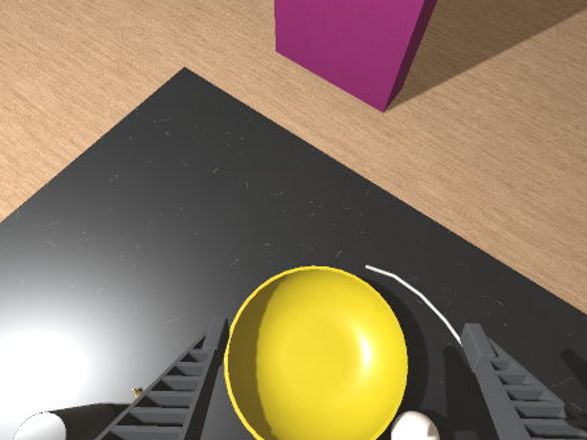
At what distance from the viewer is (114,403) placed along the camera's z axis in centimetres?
32.0

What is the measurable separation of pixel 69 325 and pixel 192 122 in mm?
259

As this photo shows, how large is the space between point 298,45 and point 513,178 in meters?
1.076

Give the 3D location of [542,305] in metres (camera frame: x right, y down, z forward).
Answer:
(0.264, 0.090, 0.359)

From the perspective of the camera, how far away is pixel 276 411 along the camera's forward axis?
308 mm

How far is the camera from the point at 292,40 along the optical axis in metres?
1.555

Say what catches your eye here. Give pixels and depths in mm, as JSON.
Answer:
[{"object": "ball", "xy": [415, 438], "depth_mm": 277}, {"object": "bowl", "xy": [316, 363], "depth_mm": 331}, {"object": "cylinder", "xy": [60, 434], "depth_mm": 246}]

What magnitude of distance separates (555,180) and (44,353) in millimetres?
1742

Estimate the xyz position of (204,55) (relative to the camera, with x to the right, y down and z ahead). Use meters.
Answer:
(-0.408, -0.763, 1.664)

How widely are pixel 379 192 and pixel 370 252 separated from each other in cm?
7.6

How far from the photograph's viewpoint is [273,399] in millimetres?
314

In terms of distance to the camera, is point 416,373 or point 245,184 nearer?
point 416,373

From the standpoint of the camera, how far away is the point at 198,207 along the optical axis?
39.9 centimetres

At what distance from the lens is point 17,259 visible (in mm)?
373

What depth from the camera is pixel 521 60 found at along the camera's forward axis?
1.697 meters

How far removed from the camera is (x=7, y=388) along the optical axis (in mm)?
325
